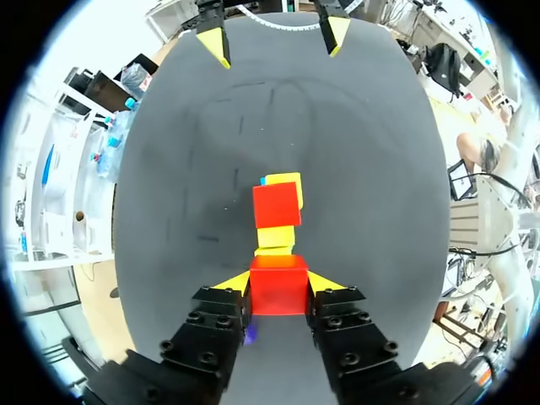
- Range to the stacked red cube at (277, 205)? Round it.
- That's 12 centimeters.
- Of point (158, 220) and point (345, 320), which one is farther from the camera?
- Point (158, 220) is further.
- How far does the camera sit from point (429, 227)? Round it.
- Close to 22 centimeters.
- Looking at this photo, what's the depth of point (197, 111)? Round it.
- About 27 centimeters from the camera.
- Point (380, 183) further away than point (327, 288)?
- Yes.
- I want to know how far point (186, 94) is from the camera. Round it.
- About 28 centimeters.
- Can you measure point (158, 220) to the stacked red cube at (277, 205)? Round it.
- Looks like 24 centimeters.
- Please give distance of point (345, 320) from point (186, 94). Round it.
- ~41 centimeters
